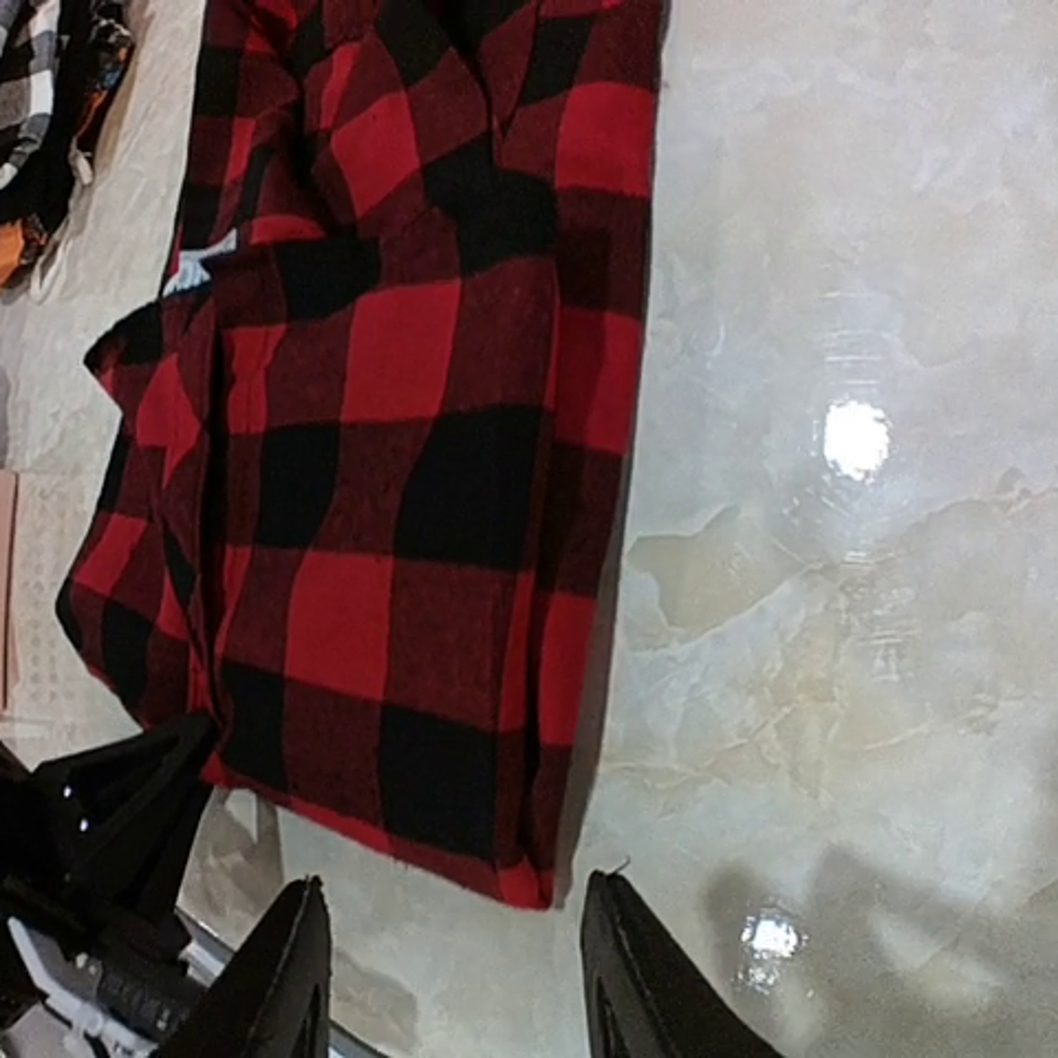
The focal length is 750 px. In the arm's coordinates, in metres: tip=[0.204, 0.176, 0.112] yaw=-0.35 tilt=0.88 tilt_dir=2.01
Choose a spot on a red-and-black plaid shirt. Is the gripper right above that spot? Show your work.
Red-and-black plaid shirt: pixel (342, 556)
Where the gripper would land: (726, 778)
Gap right in the picture: about -0.101 m
Gap up in the picture: about 0.062 m
Picture right, in the arm's axes = (cos(yaw), sin(yaw)) = (cos(-0.35), sin(-0.35)) = (0.939, -0.343)
Picture up, in the arm's axes = (-sin(yaw), cos(yaw)) = (0.343, 0.939)
Move = gap right * picture right + gap up * picture up = -0.101 * (0.939, -0.343) + 0.062 * (0.343, 0.939) = (-0.074, 0.093) m
Target = tip + move = (0.204, 0.176) + (-0.074, 0.093) = (0.130, 0.269) m
Length of the move = sqrt((-0.074)^2 + 0.093^2) = 0.119 m
Lined up (within 0.02 m)? 0.119 >= 0.02, so no
